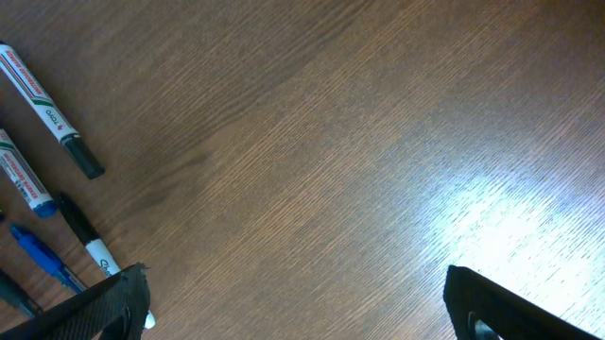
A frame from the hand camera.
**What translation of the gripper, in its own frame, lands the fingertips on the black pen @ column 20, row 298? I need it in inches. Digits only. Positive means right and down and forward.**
[-9.3, +5.3, +4.5]

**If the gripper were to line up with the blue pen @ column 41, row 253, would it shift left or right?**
left

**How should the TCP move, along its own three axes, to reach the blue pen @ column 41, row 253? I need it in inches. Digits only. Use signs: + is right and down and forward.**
[-8.5, +3.8, +5.0]

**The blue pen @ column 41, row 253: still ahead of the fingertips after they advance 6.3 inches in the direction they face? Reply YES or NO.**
NO.

